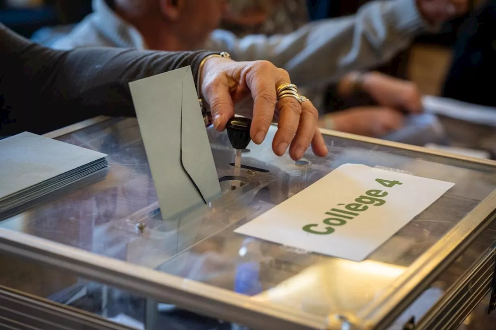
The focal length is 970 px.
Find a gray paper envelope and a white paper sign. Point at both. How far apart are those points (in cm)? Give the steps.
Gray paper envelope: at (175, 140), depth ≈ 82.5 cm
White paper sign: at (347, 211), depth ≈ 83.0 cm
Gap across the image ≈ 15.9 cm
Depth gap = 83.0 - 82.5 = 0.5 cm
Distance = √(gap across the image² + depth gap²) = √(15.9² + 0.5²) = 15.9 cm
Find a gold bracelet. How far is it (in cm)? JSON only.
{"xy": [201, 69], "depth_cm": 103.0}
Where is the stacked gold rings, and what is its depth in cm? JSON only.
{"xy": [290, 92], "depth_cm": 95.1}
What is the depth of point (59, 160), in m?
0.898
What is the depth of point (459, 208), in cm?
84.7
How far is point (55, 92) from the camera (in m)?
1.107
